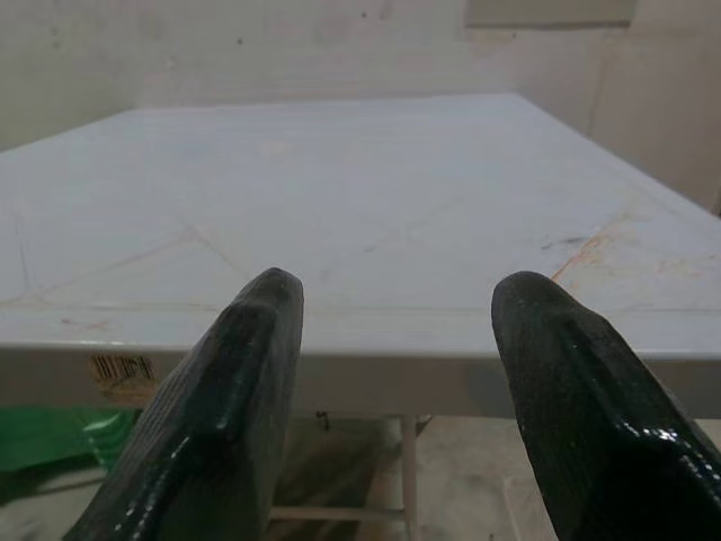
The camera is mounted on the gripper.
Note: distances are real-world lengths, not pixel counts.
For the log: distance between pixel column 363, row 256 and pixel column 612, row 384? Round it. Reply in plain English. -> Straight line: 0.25 meters.
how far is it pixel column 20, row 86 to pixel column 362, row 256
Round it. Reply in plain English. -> 1.01 meters or so.
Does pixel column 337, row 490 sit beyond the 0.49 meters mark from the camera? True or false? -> True
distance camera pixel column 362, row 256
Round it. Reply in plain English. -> It's roughly 0.31 meters from the lens.
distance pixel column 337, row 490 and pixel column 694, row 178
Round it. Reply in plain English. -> Somewhere around 1.00 meters.
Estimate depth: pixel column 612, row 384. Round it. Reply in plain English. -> It's 0.06 meters away.
